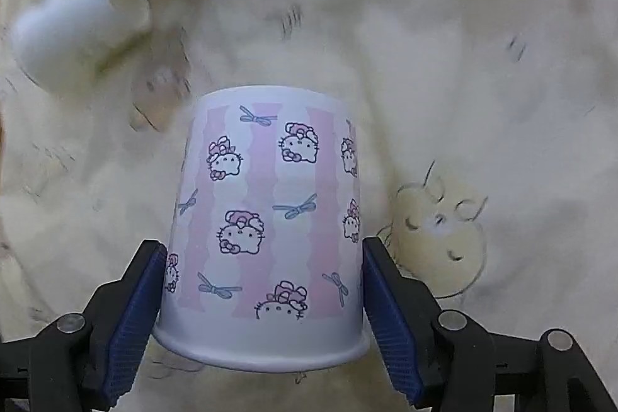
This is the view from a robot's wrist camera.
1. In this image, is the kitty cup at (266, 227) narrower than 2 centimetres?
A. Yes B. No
B
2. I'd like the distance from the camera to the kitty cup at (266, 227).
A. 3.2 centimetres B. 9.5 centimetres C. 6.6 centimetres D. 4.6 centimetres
B
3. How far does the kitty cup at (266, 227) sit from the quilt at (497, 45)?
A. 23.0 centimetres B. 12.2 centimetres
B
